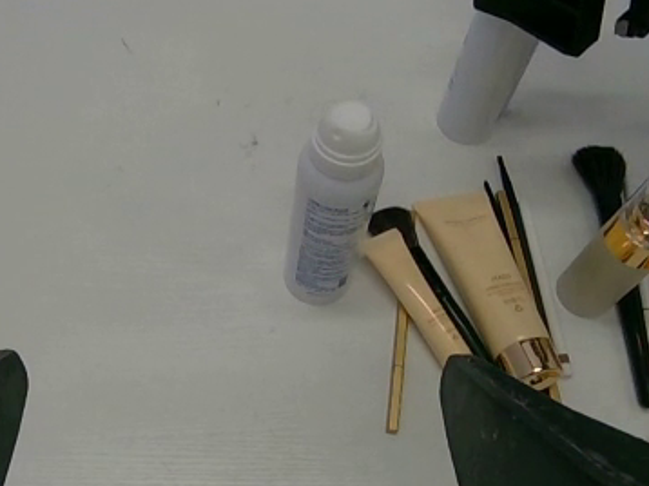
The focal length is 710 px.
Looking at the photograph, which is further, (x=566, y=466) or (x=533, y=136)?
(x=533, y=136)

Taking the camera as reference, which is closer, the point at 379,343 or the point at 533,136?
the point at 379,343

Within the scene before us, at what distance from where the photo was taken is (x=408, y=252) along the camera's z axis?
448 mm

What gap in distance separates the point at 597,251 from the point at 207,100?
0.924ft

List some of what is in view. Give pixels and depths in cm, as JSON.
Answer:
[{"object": "black brush", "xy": [600, 171], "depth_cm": 50.8}, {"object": "tan tube", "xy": [492, 274], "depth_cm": 44.0}, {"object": "amber vial", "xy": [633, 242], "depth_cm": 39.7}, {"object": "labelled white bottle", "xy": [334, 202], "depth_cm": 34.6}]

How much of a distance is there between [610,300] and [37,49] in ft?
1.439

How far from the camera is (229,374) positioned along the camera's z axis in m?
0.415

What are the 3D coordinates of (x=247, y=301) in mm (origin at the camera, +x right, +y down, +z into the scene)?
(-49, 37, 440)

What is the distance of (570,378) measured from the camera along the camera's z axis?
437 millimetres

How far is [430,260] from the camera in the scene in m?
0.467

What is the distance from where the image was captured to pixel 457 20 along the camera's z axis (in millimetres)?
582

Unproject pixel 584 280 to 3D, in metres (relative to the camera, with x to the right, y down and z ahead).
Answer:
(0.155, 0.023, 0.439)

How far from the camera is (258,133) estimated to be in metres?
0.507

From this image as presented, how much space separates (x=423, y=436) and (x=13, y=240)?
0.285 meters

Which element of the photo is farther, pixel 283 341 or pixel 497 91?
pixel 497 91

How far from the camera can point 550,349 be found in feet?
1.364

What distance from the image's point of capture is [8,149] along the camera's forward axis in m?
0.480

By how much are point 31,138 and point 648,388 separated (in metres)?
0.432
